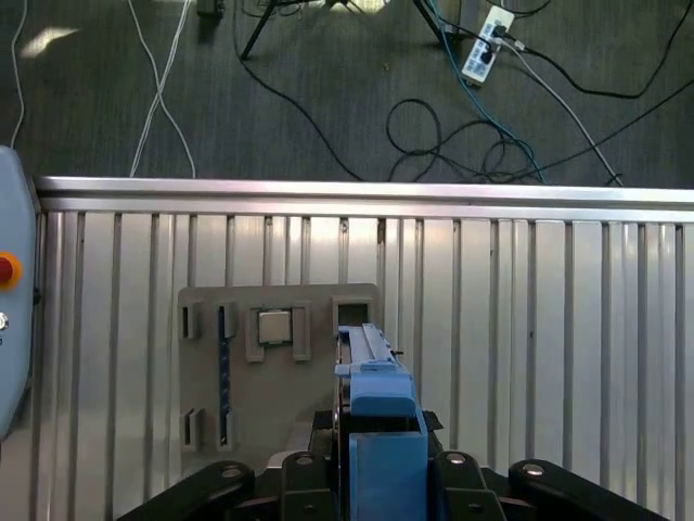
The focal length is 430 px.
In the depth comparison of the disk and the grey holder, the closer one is the disk.
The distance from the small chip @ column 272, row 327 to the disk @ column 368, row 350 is 10 inches.
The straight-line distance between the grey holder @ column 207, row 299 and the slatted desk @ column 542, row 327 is 14 inches.
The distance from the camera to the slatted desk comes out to 18 inches.
